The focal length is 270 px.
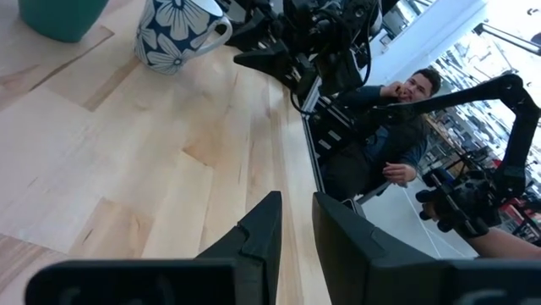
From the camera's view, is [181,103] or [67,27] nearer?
[67,27]

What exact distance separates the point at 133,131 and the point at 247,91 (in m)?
0.29

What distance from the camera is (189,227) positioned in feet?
0.83

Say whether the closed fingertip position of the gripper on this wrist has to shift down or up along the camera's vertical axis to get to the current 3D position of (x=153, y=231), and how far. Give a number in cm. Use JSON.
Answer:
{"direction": "down", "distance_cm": 4.4}

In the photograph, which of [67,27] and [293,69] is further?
[293,69]

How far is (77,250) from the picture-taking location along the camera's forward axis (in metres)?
0.18

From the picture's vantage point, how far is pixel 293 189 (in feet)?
1.37

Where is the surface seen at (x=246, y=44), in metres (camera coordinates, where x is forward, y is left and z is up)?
(0.438, 0.043, 0.178)

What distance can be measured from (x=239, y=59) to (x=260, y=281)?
1.310 ft

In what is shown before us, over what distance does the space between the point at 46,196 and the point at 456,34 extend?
429.4 centimetres

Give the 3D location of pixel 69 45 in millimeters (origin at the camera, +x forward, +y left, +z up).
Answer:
(288, 217, 117)

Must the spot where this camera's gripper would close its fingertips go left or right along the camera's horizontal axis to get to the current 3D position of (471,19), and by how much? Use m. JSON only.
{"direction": "right", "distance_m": 2.390}

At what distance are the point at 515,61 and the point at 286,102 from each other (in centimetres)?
421.8

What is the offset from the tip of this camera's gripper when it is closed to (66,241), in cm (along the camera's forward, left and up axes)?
(6.9, 14.6, -3.8)

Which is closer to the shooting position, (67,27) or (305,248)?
(67,27)

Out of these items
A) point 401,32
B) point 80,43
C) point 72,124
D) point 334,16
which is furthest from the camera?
point 401,32

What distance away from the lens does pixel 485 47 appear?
353.7cm

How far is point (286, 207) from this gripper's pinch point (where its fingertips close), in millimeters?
272

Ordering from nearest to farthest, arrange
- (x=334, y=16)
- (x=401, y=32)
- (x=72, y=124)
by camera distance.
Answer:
(x=72, y=124), (x=334, y=16), (x=401, y=32)

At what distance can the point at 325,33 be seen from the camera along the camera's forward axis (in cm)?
41.3

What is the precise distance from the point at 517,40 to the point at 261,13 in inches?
172.45

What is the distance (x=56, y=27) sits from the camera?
26.8 cm

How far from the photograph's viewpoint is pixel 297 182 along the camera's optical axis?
0.44 m

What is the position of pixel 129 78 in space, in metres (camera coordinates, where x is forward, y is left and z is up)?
(0.323, 0.170, 0.091)

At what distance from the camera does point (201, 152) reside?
33.1cm

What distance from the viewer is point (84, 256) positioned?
7.10 inches

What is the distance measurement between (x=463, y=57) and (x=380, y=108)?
3831mm
